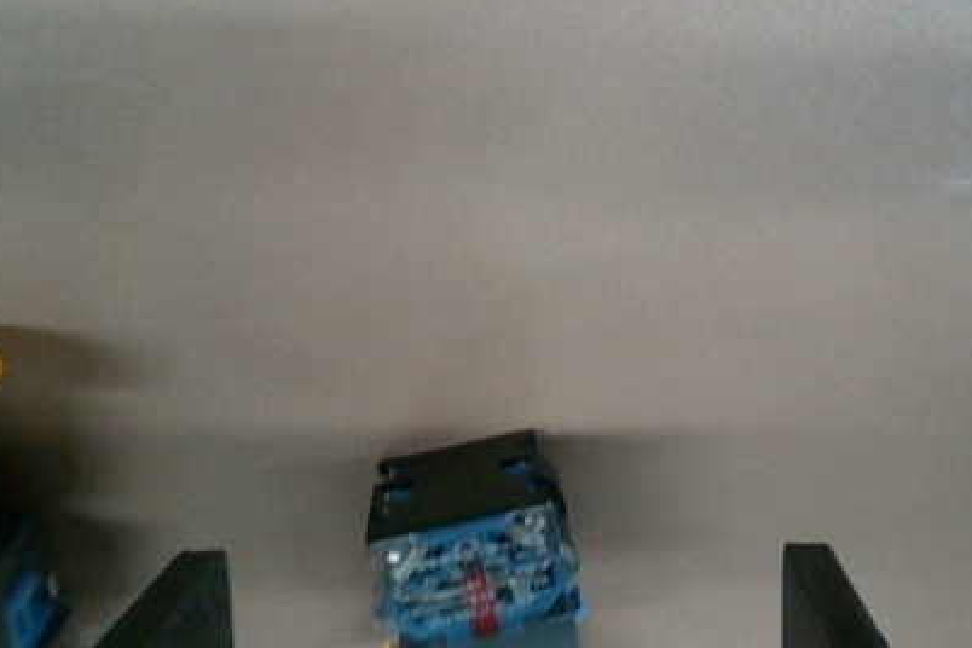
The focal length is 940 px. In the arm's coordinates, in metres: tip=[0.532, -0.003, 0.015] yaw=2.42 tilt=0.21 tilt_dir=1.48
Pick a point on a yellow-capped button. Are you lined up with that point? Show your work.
Yellow-capped button: at (479, 612)
Where the gripper would land: (512, 567)
Offset right in the picture ≈ -0.007 m
Offset up in the picture ≈ -0.007 m
Picture right, in the arm's axes = (cos(yaw), sin(yaw)) = (cos(2.42), sin(2.42)) = (-0.751, 0.661)
Picture up, in the arm's axes = (-sin(yaw), cos(yaw)) = (-0.661, -0.751)
Move = offset right × picture right + offset up × picture up = -0.007 × (-0.751, 0.661) + (-0.007) × (-0.661, -0.751) = (0.010, 0.001) m
Goal = tip + move = (0.532, -0.003) + (0.010, 0.001) = (0.542, -0.002) m
Distance to move = √(0.010² + 0.001²) = 0.010 m
Lined up (within 0.02 m)? 0.010 < 0.02, so yes
